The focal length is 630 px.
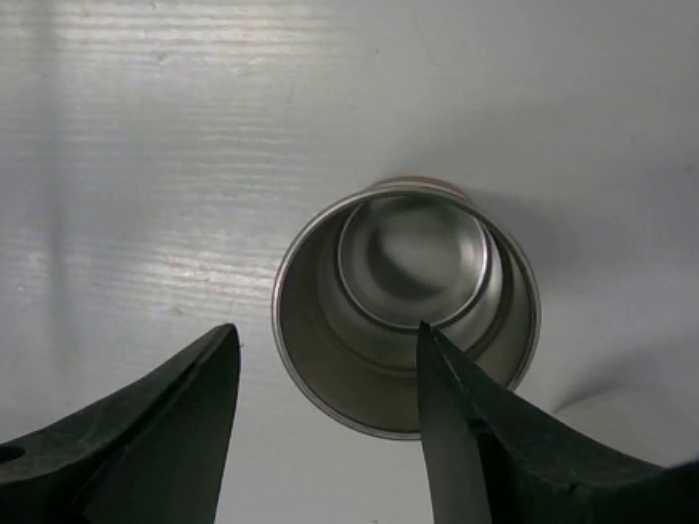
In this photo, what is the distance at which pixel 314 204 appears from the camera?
0.26 metres

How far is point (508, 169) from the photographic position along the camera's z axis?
0.25 m

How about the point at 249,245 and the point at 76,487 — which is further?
the point at 249,245

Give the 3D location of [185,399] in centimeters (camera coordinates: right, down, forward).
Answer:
(-2.7, 2.3, 10.3)

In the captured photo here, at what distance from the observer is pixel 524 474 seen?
6.6 centimetres

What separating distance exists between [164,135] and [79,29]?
55 mm

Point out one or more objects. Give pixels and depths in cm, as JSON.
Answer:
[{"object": "brown metal-lined cup", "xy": [407, 277], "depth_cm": 26.4}]

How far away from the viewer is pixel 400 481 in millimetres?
286

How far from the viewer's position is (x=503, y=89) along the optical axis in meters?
0.24

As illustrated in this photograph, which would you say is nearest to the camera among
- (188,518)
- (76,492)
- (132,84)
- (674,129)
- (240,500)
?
(76,492)

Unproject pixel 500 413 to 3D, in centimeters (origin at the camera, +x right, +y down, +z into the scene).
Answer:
(2.2, 2.2, 9.2)

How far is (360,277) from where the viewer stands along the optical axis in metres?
0.27

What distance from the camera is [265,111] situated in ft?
0.84

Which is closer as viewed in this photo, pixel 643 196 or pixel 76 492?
pixel 76 492

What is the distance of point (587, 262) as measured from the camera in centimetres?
25.3

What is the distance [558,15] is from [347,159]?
0.315 ft

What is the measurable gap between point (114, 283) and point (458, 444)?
22.6cm

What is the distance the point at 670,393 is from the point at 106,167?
0.26 m
